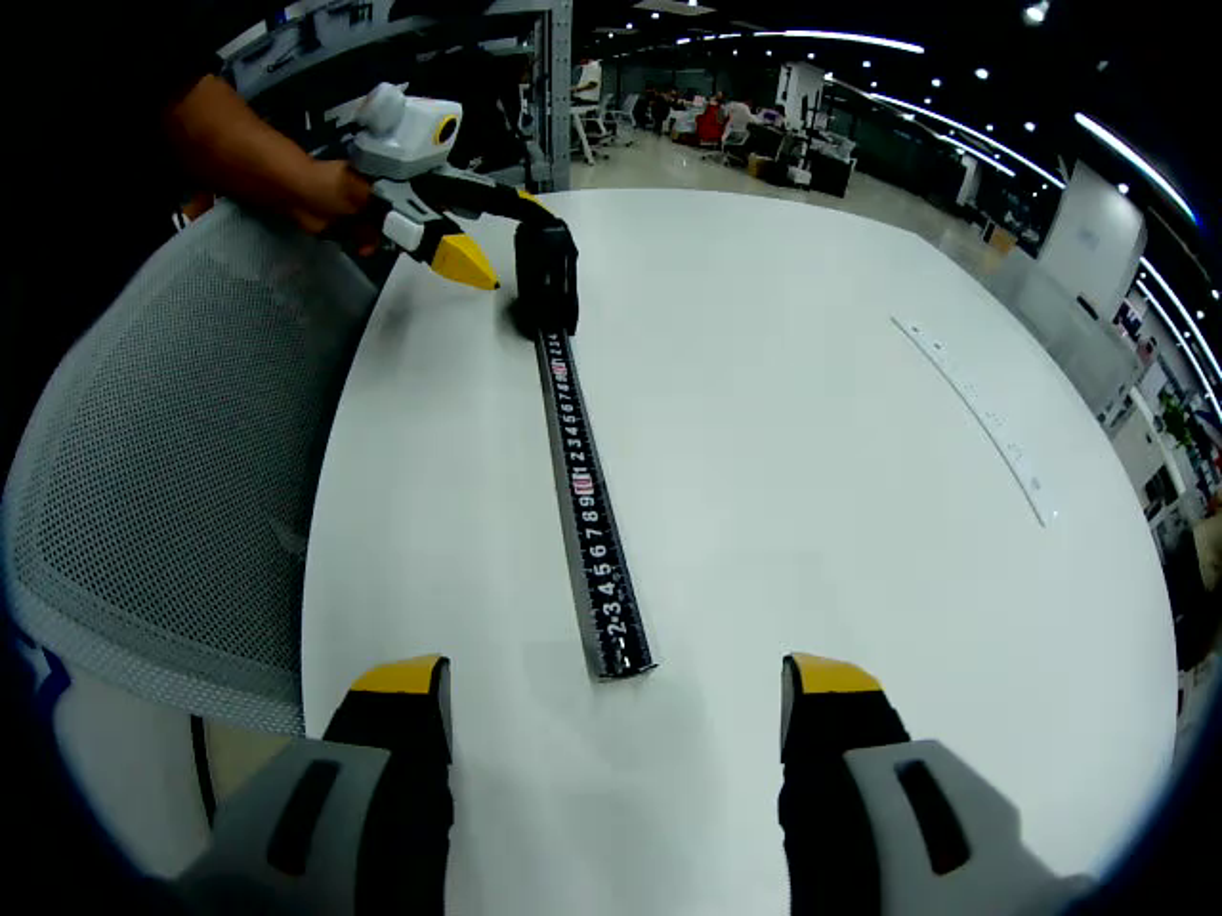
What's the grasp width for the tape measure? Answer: 2.6 centimetres
